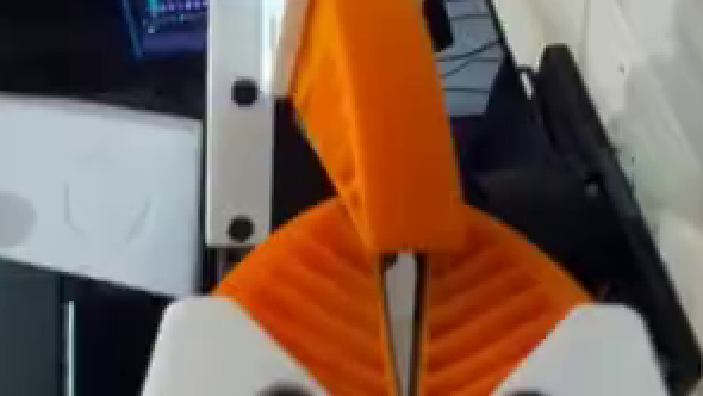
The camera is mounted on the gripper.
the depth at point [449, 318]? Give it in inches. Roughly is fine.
Approx. 6 inches.
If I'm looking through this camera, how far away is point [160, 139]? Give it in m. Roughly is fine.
Approx. 0.29 meters.
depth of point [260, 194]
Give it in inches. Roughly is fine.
Approx. 11 inches.
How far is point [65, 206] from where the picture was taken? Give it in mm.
Approx. 305 millimeters.
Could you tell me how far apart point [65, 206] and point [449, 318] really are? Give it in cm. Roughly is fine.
Approx. 19 centimeters.
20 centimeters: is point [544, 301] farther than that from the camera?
No.
